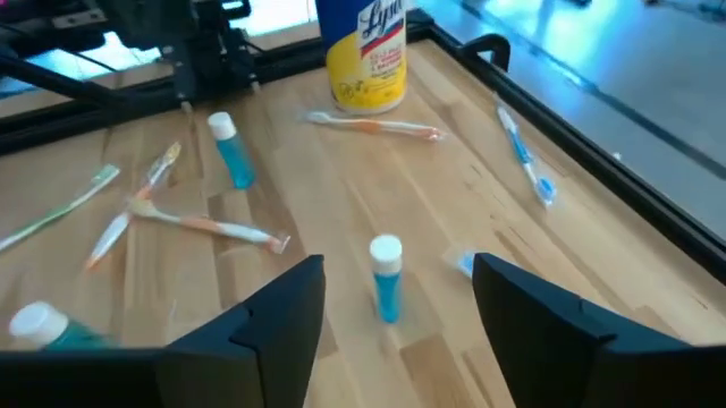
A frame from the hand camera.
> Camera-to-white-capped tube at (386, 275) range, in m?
0.259 m
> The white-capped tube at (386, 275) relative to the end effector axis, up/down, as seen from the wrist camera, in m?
down 0.083 m
